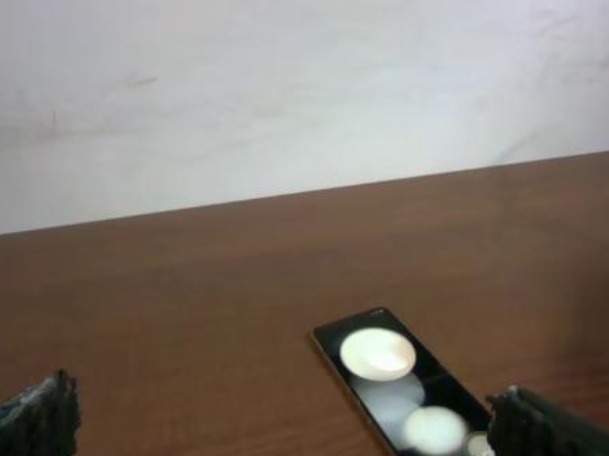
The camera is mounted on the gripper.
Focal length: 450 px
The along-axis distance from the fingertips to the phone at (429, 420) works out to 13.8 centimeters.
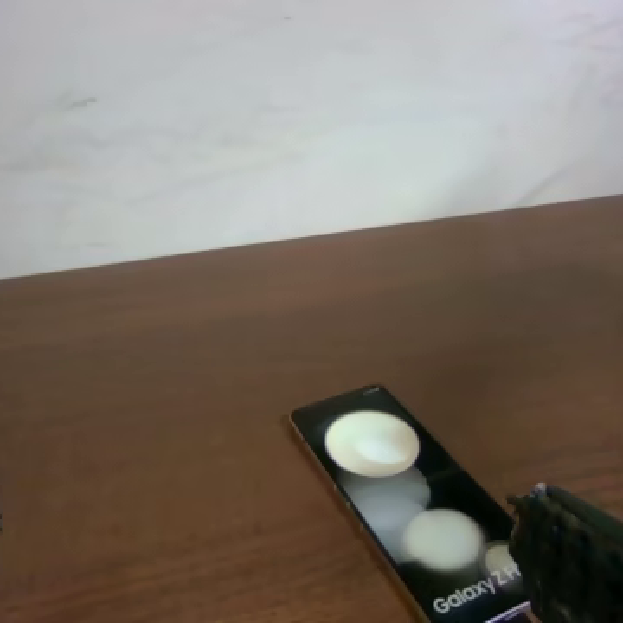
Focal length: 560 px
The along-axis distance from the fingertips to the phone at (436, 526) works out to 13.8 centimeters.
